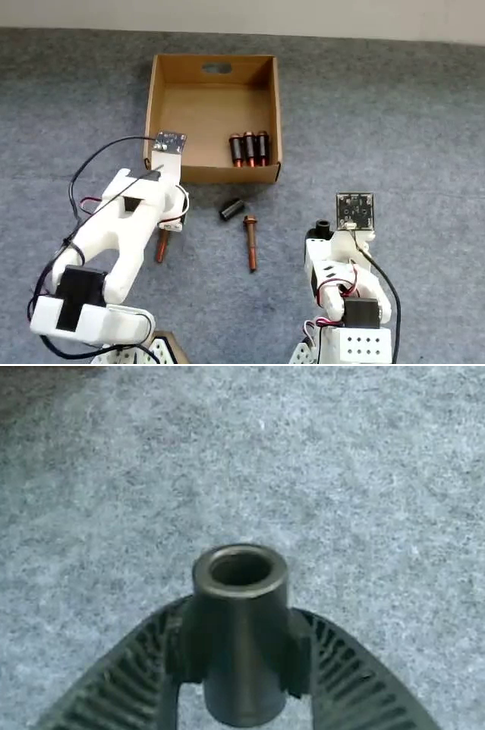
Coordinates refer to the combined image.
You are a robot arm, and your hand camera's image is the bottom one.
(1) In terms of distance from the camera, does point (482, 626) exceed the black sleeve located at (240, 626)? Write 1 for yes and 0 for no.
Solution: 1
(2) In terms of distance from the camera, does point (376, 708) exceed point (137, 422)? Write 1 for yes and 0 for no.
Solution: 0
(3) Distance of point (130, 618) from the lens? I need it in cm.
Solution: 16.4
